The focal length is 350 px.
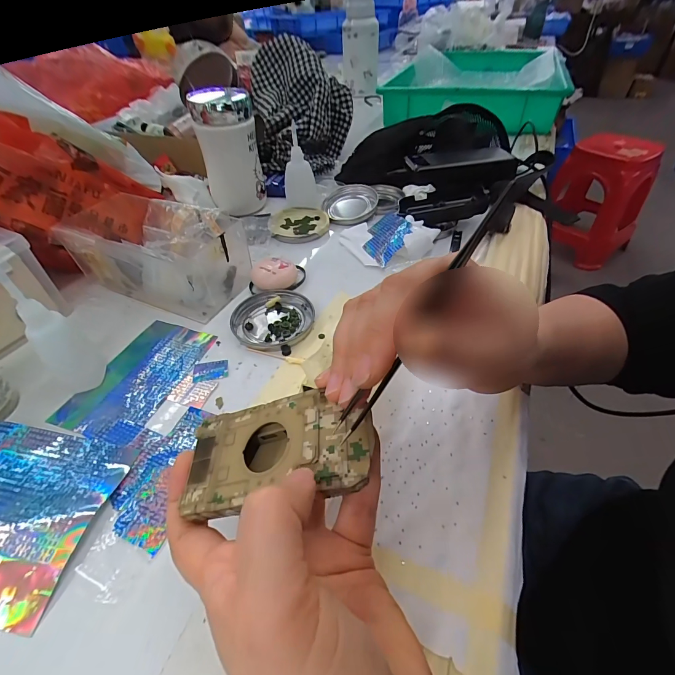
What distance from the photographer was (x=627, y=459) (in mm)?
427

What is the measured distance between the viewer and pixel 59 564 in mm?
200

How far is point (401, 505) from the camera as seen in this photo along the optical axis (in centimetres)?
22.1

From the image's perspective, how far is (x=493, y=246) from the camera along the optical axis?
0.417 meters

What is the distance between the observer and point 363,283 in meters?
0.394

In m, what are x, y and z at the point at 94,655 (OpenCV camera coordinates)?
(-0.123, 0.161, 0.177)

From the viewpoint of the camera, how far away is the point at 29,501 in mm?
223

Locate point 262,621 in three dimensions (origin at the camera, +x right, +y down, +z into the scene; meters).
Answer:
(-0.020, 0.075, 0.093)

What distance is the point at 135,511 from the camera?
0.223 meters

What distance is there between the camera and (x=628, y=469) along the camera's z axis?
42.7 centimetres

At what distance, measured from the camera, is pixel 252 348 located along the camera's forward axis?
1.048 feet

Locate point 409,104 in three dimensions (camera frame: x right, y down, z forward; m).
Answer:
(0.148, -0.478, 0.716)

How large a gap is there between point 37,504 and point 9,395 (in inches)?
4.29

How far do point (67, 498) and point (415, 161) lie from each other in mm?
546

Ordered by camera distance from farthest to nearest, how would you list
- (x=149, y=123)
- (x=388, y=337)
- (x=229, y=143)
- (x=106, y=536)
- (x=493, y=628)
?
1. (x=149, y=123)
2. (x=229, y=143)
3. (x=106, y=536)
4. (x=493, y=628)
5. (x=388, y=337)

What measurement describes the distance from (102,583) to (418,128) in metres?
0.672

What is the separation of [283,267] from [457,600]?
0.307 meters

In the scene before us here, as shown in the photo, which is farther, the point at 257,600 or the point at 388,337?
the point at 388,337

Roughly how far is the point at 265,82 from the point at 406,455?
2.153 feet

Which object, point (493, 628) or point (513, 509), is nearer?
point (493, 628)

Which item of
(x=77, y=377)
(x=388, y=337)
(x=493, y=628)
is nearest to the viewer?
(x=388, y=337)

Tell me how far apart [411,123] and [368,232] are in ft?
0.808

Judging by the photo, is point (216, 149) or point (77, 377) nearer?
point (77, 377)
